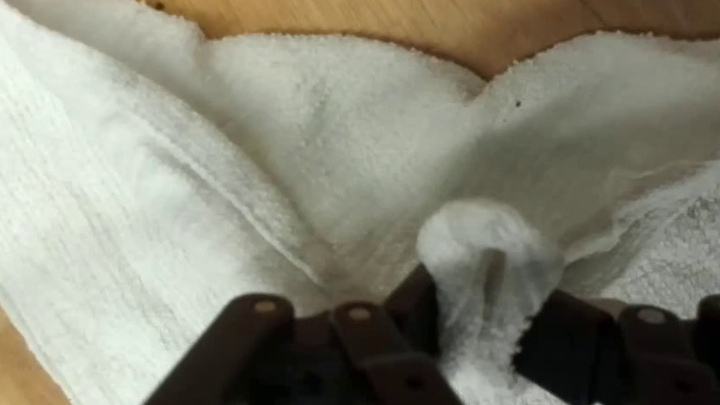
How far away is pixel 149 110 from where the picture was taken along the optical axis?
21.0 centimetres

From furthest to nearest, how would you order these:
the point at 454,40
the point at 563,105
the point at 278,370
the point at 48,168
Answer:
the point at 48,168 > the point at 454,40 > the point at 563,105 > the point at 278,370

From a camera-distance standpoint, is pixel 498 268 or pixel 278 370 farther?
pixel 498 268

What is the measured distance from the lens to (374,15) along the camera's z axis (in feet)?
0.73

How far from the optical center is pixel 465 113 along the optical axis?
21.0 centimetres

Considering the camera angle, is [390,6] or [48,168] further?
[48,168]

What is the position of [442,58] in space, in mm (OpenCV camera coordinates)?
(29, -51, 223)

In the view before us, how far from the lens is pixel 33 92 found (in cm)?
24.6

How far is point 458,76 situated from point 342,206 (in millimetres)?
60

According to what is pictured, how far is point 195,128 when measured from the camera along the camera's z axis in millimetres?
209

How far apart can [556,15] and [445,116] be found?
0.05 meters

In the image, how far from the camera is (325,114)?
22.3 cm

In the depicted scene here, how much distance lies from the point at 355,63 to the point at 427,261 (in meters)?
0.10

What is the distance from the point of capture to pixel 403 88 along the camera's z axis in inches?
8.54

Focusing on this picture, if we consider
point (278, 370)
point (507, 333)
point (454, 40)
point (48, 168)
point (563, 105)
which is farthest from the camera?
point (48, 168)

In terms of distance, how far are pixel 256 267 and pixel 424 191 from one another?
0.204 feet

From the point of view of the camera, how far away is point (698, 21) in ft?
0.67

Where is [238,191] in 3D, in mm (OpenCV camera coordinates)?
(-40, -4, 208)

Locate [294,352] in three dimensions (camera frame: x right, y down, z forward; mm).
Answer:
(-12, 27, 113)

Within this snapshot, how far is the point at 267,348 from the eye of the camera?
11.2 centimetres

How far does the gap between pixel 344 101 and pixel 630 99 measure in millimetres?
92

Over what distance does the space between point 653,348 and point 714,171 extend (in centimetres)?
8.6

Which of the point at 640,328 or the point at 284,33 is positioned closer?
the point at 640,328
